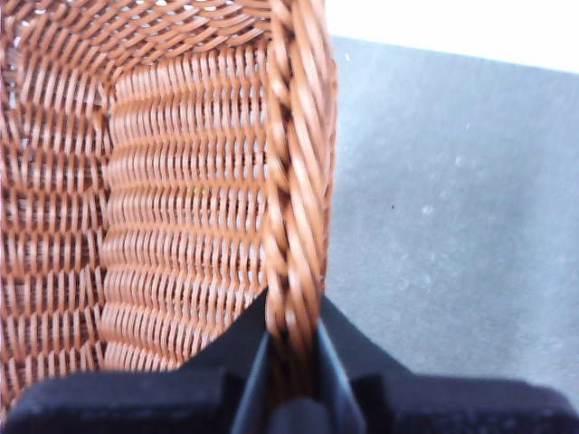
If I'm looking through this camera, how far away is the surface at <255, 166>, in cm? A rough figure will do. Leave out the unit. 19
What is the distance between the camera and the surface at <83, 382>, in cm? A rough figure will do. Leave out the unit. 6
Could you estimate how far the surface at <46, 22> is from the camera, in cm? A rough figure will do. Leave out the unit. 22
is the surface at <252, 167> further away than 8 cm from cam yep
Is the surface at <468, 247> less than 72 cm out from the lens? yep
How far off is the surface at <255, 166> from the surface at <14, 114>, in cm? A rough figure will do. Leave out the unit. 14
